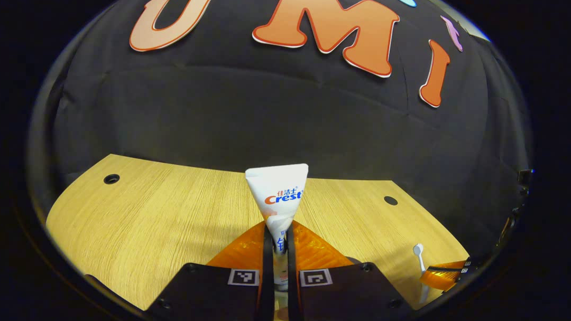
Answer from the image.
From this vantage point, how far off is the spot at pixel (365,70), in m? Round it.
About 0.37 m
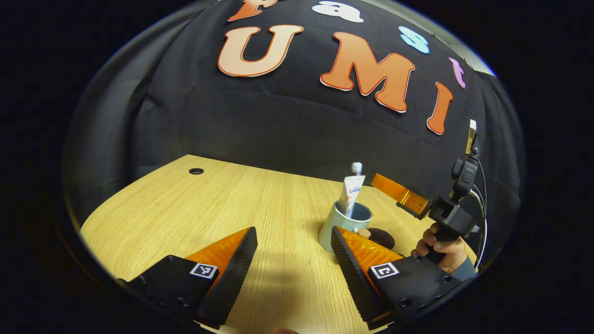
From this vantage point, how far off is the spot at pixel (235,250), in m? Round it.
About 0.09 m
